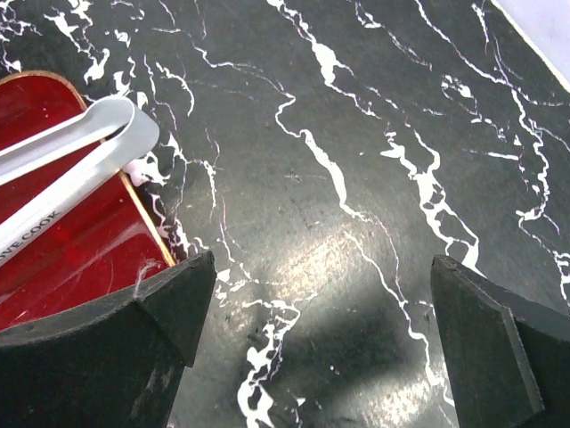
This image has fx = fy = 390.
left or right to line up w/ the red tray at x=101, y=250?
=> left
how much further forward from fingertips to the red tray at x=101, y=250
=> 3.7 centimetres
